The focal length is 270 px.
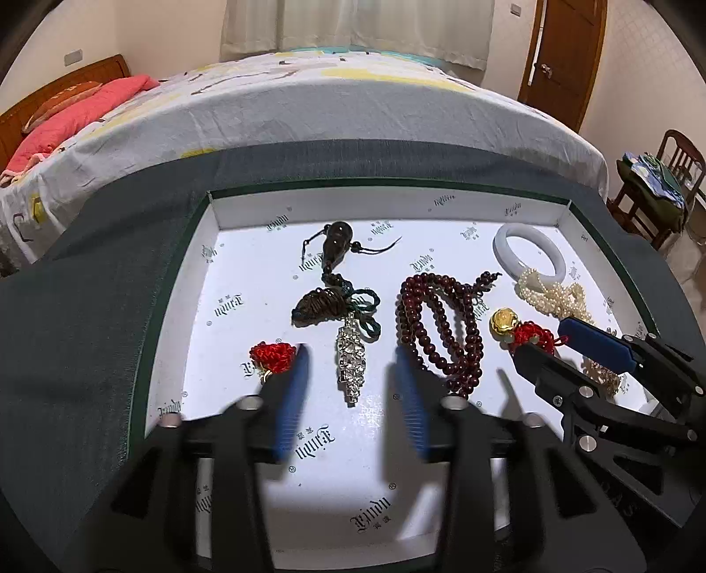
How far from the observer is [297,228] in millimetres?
188

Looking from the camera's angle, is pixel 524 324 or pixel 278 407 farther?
pixel 524 324

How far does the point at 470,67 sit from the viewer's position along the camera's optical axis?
1.24m

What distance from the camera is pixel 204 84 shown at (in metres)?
0.44

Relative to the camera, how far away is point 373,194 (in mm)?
185

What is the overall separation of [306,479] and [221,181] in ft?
0.92

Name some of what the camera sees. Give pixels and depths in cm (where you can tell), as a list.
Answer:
- small red knot (272,358): 11.8 cm
- silver crystal pendant (351,375): 12.3 cm
- bed (309,102): 31.4 cm
- dark gourd pendant (338,245): 16.6 cm
- dark red bead necklace (441,326)
- white printed box tray (230,265): 16.5 cm

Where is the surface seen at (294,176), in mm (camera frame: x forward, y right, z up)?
(261, -60, 111)

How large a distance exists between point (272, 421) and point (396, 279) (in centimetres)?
11.3

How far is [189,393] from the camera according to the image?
0.11 m

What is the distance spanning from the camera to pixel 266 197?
0.17 meters

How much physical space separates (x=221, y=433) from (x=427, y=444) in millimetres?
59

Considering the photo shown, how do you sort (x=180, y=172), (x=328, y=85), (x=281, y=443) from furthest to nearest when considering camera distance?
(x=328, y=85) → (x=180, y=172) → (x=281, y=443)

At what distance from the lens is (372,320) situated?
0.468 ft

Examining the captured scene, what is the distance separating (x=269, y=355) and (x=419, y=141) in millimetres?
350

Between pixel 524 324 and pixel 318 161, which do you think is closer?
pixel 524 324

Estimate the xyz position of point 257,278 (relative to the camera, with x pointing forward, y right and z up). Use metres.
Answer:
(0.159, -0.058, 0.004)

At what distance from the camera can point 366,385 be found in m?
0.12
